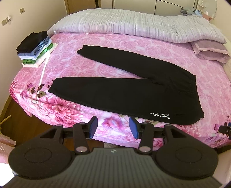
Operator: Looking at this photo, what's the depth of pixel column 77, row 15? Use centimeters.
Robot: 92.8 cm
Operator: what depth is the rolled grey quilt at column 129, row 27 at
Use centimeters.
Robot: 82.5 cm
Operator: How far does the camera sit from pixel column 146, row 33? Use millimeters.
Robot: 825 mm
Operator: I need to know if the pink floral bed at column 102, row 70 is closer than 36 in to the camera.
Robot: Yes
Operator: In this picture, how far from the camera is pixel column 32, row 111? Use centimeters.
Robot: 65.2 cm
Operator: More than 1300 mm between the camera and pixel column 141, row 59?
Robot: No
